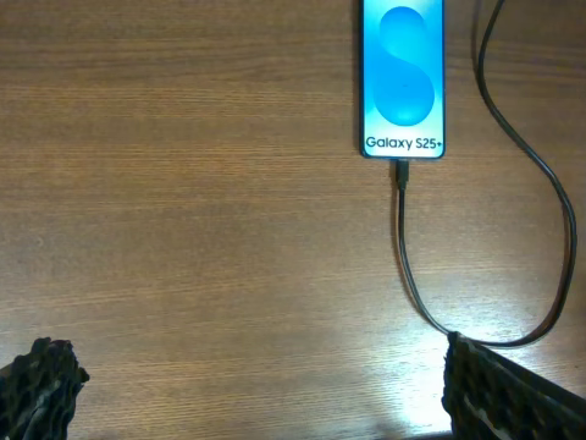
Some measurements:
Please verify whether the lens is less than 20 in from the spot at x=242, y=245. Reply YES or NO. YES
Please verify whether the lens is less than 8 in from the spot at x=325, y=355. Reply YES or NO. NO
Please verify whether the lens is less than 20 in from the spot at x=144, y=51. Reply YES or NO. YES
Please verify whether the lens is less than 7 in from the spot at x=208, y=314. Reply YES or NO. NO
Please verify whether the lens is less than 6 in from the spot at x=216, y=155. Reply YES or NO. NO
Please verify whether the lens is less than 6 in from the spot at x=398, y=251. Reply YES or NO. NO
Estimate depth: the spot at x=93, y=350. Report lengths in inches. Digits only. 11.4
